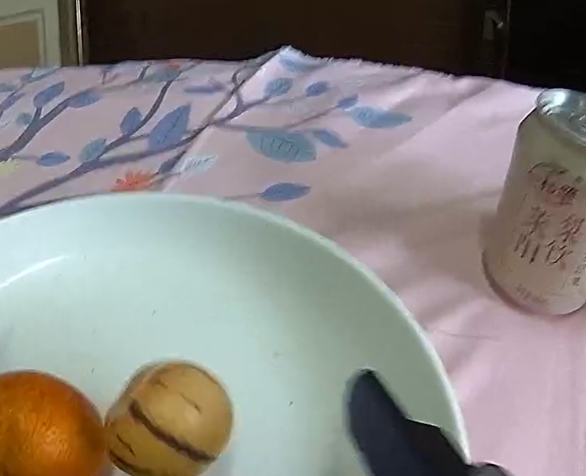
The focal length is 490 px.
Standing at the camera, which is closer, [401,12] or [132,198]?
[132,198]

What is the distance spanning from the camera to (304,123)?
32.9cm

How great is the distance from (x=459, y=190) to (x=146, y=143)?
20.3 centimetres

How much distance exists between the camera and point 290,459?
158 mm

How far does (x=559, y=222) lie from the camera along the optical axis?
0.18 metres

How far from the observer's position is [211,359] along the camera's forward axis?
0.19m

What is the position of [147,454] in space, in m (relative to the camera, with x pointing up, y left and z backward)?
(-0.060, 0.037, -0.120)

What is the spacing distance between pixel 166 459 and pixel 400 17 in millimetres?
911

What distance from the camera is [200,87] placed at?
35.8cm

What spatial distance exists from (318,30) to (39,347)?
86.0 centimetres

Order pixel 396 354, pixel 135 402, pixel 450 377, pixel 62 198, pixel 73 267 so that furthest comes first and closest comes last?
pixel 62 198, pixel 73 267, pixel 450 377, pixel 396 354, pixel 135 402

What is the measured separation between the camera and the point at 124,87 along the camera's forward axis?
1.215 feet

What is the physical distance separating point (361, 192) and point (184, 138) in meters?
0.12

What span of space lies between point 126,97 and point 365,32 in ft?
2.17

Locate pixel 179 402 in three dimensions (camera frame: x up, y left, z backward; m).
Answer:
(-0.045, 0.029, -0.125)

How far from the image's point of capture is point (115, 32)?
94.2 cm

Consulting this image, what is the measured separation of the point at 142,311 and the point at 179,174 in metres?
0.11

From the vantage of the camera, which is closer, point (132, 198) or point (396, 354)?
point (396, 354)

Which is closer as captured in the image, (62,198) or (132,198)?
(132,198)

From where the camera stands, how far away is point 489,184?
0.28m

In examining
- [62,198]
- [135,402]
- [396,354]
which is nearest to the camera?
[135,402]

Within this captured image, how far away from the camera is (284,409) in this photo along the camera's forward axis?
172 millimetres

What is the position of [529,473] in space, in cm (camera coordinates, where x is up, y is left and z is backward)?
(-8.6, -9.7, -15.6)
